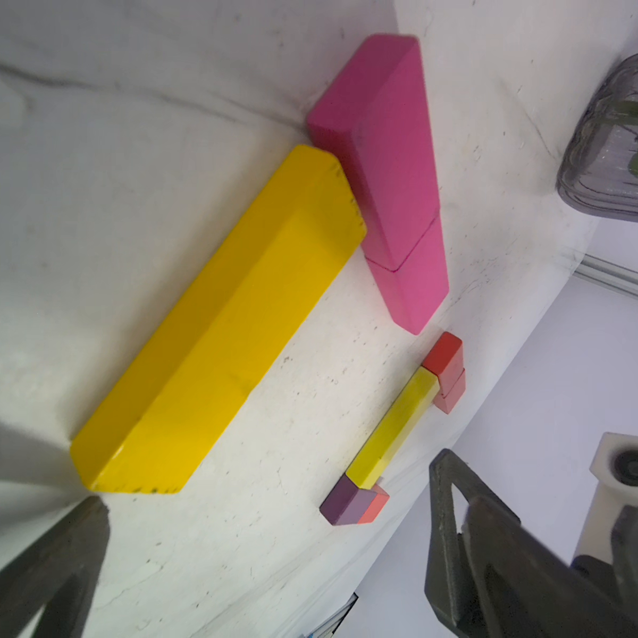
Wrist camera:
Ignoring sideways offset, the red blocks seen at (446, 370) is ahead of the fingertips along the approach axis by 5.8 in.
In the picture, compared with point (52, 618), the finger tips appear higher.
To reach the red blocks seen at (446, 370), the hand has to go right.
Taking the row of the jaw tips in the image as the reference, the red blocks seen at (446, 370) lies above it.
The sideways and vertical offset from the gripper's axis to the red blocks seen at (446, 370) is 4.3 in to the right and 2.4 in down.
